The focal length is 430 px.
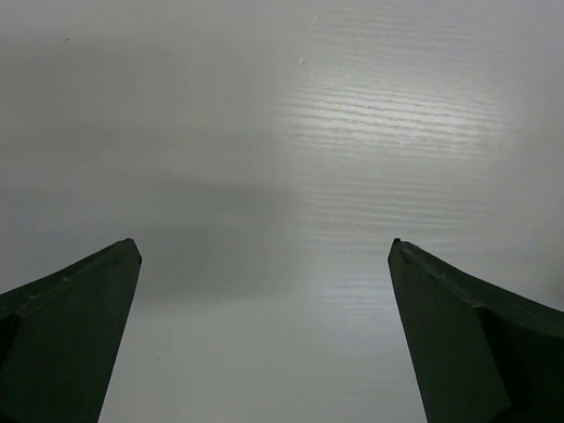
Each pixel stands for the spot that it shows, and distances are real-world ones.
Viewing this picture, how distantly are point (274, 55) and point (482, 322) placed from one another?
17.6cm

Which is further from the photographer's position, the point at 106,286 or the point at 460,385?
the point at 106,286

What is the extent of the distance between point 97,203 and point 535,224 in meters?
0.257

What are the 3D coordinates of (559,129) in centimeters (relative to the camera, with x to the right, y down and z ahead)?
(16.5, -4.9, 24.8)

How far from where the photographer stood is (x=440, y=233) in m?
0.254

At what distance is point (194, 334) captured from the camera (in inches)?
9.76

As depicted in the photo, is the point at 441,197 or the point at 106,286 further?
the point at 441,197

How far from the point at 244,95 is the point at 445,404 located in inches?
6.71

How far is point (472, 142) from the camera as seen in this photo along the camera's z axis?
243 mm

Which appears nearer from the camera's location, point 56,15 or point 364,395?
point 56,15

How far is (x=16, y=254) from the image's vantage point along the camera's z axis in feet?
0.735

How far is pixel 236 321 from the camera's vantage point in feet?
0.818

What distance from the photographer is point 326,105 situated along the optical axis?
227mm

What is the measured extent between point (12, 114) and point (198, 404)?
0.192m

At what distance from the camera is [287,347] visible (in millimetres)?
258

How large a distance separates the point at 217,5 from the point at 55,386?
0.600 feet

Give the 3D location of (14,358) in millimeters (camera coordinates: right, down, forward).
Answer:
(-50, 28, 80)

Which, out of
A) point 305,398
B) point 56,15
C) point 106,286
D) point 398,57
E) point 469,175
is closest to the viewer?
point 106,286

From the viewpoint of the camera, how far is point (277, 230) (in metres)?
0.240

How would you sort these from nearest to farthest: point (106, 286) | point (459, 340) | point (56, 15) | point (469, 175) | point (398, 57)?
1. point (459, 340)
2. point (106, 286)
3. point (56, 15)
4. point (398, 57)
5. point (469, 175)

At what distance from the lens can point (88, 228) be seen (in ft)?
0.741

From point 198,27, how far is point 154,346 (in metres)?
0.177

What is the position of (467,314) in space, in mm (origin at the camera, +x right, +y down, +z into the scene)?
(38, 21, 88)
